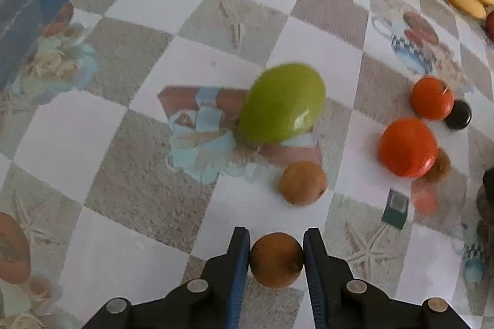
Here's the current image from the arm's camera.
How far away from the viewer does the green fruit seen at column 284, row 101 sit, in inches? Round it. 5 in.
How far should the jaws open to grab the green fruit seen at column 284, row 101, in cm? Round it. 4 cm.
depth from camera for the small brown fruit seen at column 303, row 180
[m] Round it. 0.14 m.
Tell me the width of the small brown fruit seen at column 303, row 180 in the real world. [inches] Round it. 1 in.
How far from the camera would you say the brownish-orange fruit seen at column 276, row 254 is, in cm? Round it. 11 cm.
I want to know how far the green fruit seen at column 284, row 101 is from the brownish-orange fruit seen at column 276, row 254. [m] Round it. 0.07 m.
